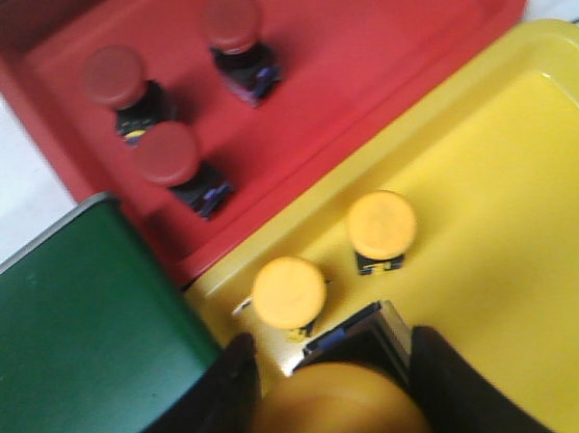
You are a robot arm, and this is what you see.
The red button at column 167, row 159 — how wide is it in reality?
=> The width across the red button at column 167, row 159 works out to 35 millimeters.
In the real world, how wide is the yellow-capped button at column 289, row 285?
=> Measured across, the yellow-capped button at column 289, row 285 comes to 38 millimeters.
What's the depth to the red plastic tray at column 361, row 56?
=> The red plastic tray at column 361, row 56 sits 377 millimeters from the camera.
